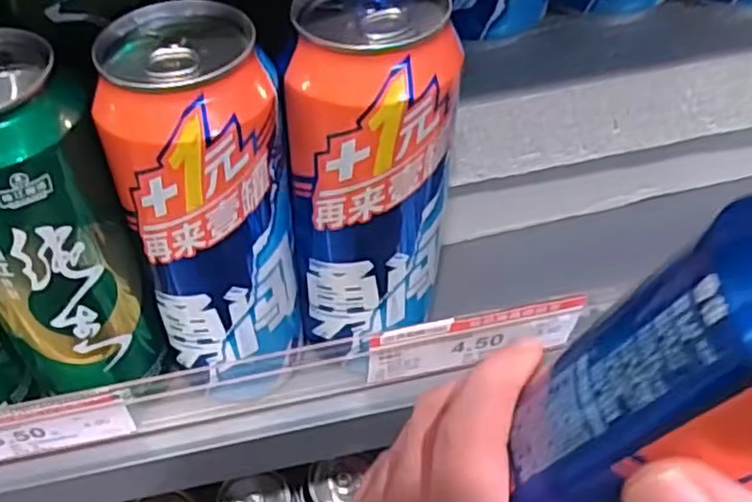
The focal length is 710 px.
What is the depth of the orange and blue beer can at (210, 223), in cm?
28.7
